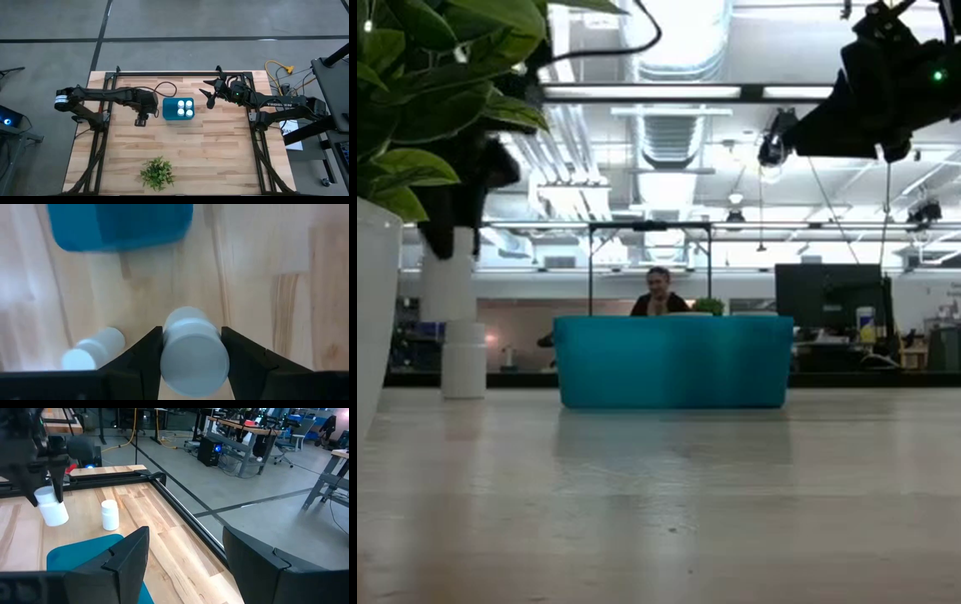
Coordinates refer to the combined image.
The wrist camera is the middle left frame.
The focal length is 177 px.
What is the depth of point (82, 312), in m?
0.235
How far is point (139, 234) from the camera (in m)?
0.149
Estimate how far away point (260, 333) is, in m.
0.214
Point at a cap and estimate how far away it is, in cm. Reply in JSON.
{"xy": [191, 320], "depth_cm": 10.4}
